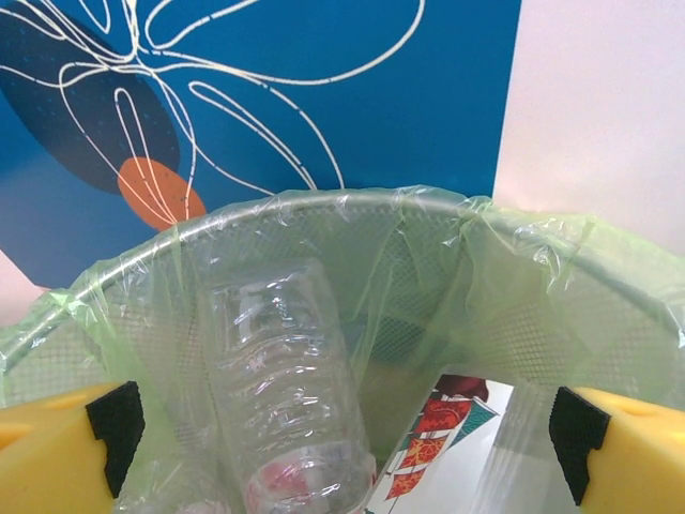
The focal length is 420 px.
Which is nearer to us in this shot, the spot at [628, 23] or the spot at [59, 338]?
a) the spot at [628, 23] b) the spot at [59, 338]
a
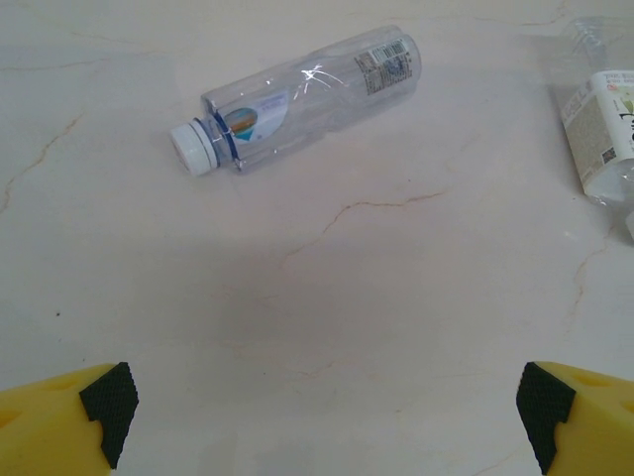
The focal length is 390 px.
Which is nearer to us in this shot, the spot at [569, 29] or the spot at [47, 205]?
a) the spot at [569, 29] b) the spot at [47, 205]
b
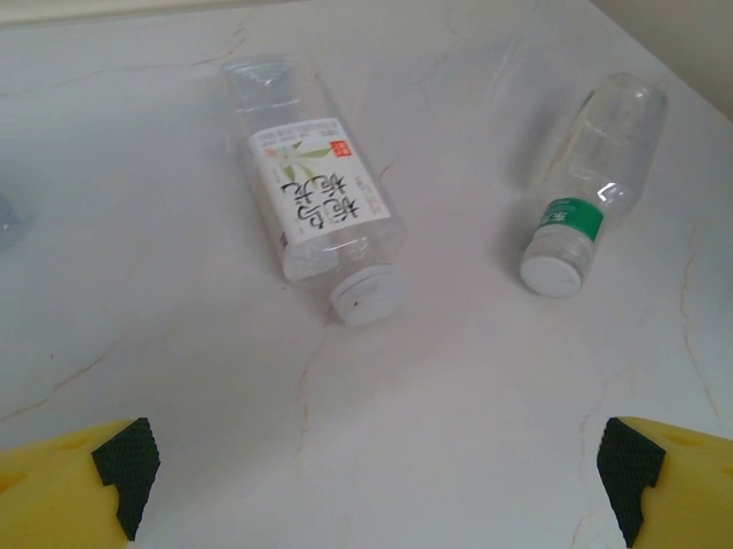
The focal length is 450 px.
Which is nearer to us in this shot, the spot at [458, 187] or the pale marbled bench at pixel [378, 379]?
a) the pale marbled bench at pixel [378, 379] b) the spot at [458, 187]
a
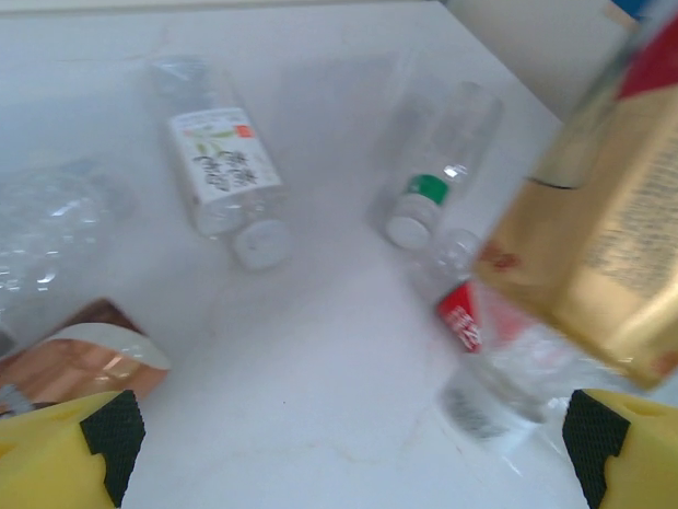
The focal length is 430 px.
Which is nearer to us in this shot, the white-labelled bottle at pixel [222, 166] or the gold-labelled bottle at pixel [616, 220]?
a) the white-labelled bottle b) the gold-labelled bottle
b
